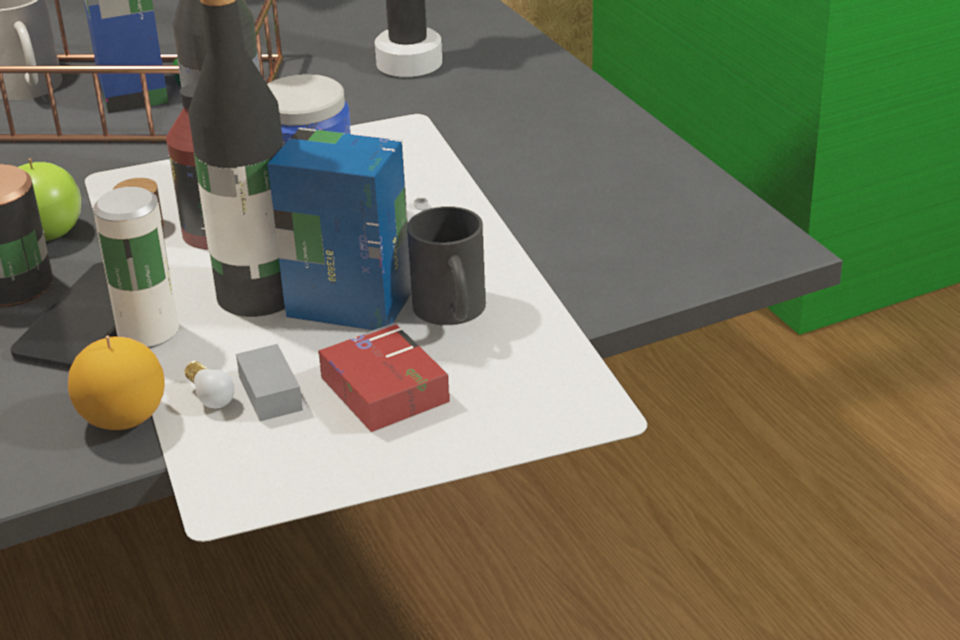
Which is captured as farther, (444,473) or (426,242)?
(426,242)

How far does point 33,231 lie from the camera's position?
4.662 feet

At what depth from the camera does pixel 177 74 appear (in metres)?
1.81

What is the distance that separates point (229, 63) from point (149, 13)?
46.1cm

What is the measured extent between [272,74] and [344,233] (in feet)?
1.74

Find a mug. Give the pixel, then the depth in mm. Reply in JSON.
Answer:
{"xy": [447, 266], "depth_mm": 1356}

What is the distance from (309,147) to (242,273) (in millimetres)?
130

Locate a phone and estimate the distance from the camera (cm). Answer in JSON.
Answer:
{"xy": [70, 322], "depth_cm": 140.0}

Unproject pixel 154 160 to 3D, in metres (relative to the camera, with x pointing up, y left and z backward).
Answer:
(0.167, 0.341, -1.667)

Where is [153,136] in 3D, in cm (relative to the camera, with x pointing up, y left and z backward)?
(19.5, 34.7, -169.4)

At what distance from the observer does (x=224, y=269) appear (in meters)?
1.39

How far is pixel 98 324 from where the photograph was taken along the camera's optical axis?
1396 mm

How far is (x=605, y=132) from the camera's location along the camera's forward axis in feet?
5.53

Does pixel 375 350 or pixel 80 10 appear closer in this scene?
pixel 375 350

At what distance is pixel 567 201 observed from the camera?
61.66 inches

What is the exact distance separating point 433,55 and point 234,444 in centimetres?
69.1

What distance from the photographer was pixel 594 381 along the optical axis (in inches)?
51.75

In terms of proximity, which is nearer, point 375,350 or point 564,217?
point 375,350

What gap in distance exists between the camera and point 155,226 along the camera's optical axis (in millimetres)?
1323
